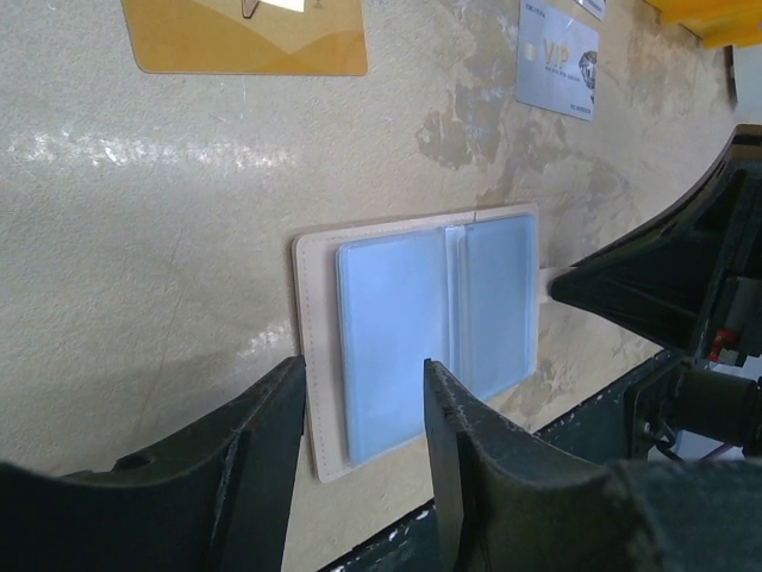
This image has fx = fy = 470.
Prompt: which way to nudge the arm for the grey card @ (x=556, y=64), left or right
Options: right | left
Response: right

Prompt: Lateral shift needed to align the end effector with the small tan bifold card holder @ (x=316, y=249)? A rough figure will do.
Response: Left: 19 mm

Prompt: What is the projected distance from the fingertips to the small tan bifold card holder @ (x=316, y=249) along the approach direction?
Options: 30 mm | 11 mm | 18 mm | 50 mm
Response: 50 mm

